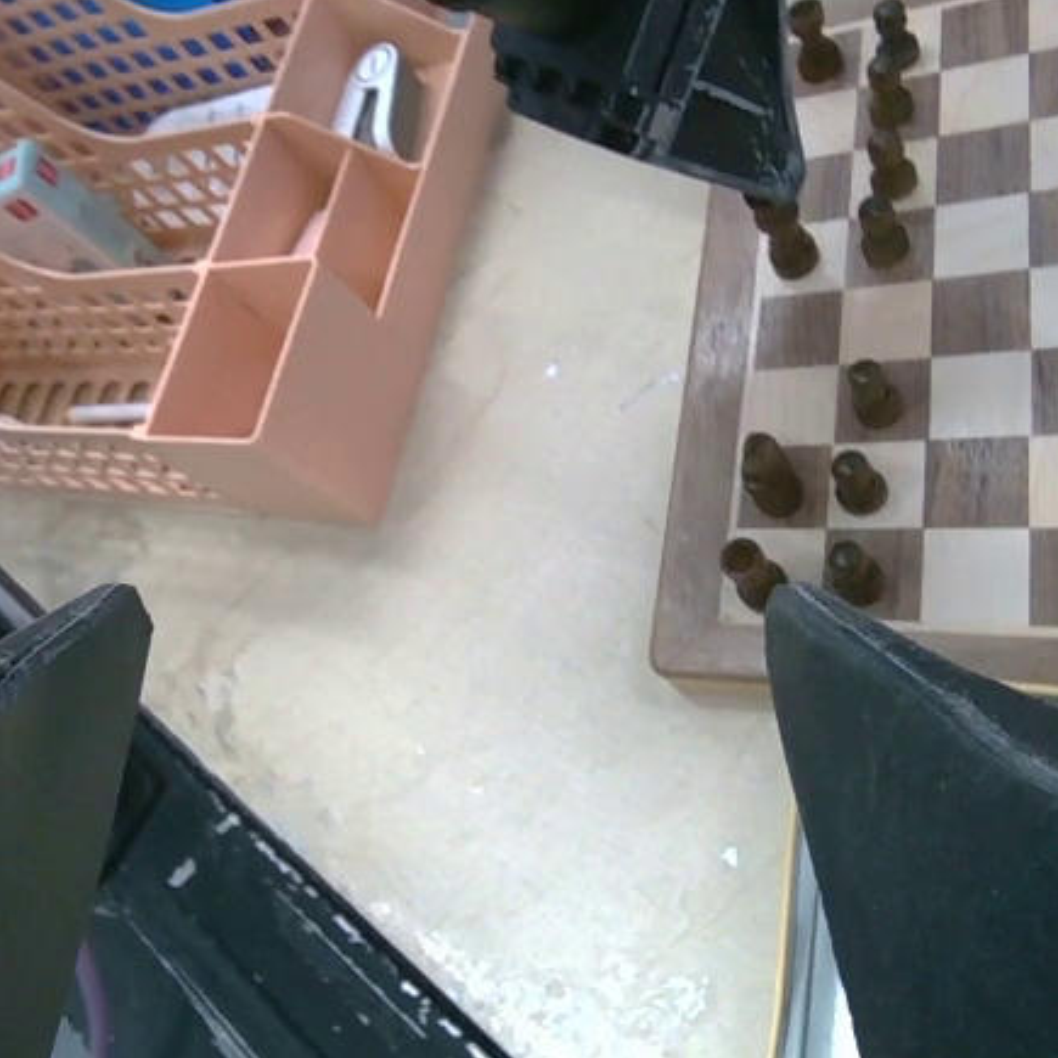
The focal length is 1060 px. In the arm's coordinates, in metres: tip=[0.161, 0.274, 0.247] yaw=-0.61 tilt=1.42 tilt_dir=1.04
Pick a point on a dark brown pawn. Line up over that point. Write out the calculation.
Dark brown pawn: pixel (769, 480)
Spot straight below the gripper: (810, 851)
Gap right in the image ~ 0.010 m (measured in the arm's xy plane; from this camera angle, the point appears left of the landing spot)
Gap up in the image ~ 0.112 m
Image right, in the arm's axes = (cos(yaw), sin(yaw)) = (cos(-0.61), sin(-0.61)) = (0.820, -0.573)
Image up, in the arm's axes = (-sin(yaw), cos(yaw)) = (0.573, 0.820)
Move = gap right * image right + gap up * image up = 0.010 * (0.820, -0.573) + 0.112 * (0.573, 0.820) = (0.072, 0.086) m
Goal = tip + move = (0.161, 0.274) + (0.072, 0.086) = (0.233, 0.360) m
Distance to move = sqrt(0.072**2 + 0.086**2) = 0.112 m
Lined up before the move (within 0.02 m)? 0.112 >= 0.02, so no
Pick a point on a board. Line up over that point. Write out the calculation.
Board: pixel (993, 322)
Spot straight below the gripper: (810, 851)
Gap right in the image ~ 0.087 m
Gap up in the image ~ 0.158 m
Image right, in the arm's axes = (cos(yaw), sin(yaw)) = (cos(-0.61), sin(-0.61)) = (0.820, -0.573)
Image up, in the arm's axes = (-sin(yaw), cos(yaw)) = (0.573, 0.820)
Move = gap right * image right + gap up * image up = 0.087 * (0.820, -0.573) + 0.158 * (0.573, 0.820) = (0.162, 0.080) m
Goal = tip + move = (0.161, 0.274) + (0.162, 0.080) = (0.323, 0.354) m
Distance to move = sqrt(0.162**2 + 0.080**2) = 0.181 m
Lined up before the move (within 0.02 m)? 0.181 >= 0.02, so no
